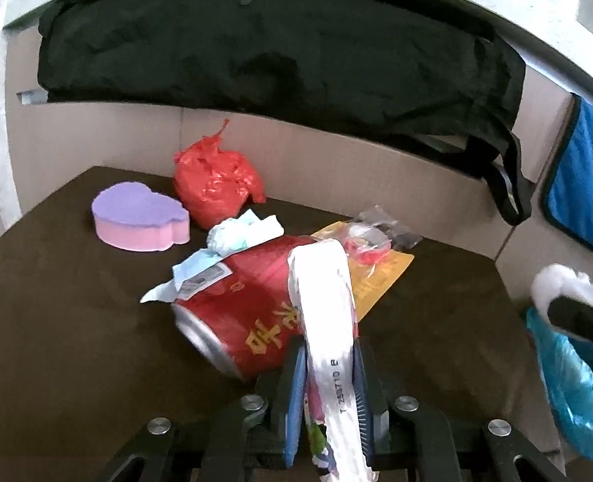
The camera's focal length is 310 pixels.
Q1. How do point [107, 369] and point [383, 239] compare, which is closer to the camera?
A1. point [107, 369]

Q2. What's the depth to point [117, 233]? Don't use digits.
A2. two hundred forty-three millimetres

Q3. Range to point [525, 135]? Don't use digits.
A3. two hundred fifty-nine millimetres

Q4. Which is closer: point [448, 153], point [276, 303]?
A4. point [276, 303]

Q5. If I'm looking through this camera, how far away is point [122, 118]? Don't use digits.
A5. three hundred fifty-three millimetres

Q6. need distance point [525, 135] to point [117, 233]
Don't use digits.
A6. four hundred thirty-two millimetres

Q7. Determine the distance from point [107, 369] to point [276, 303]. Don't use digits.
A7. one hundred twenty-two millimetres

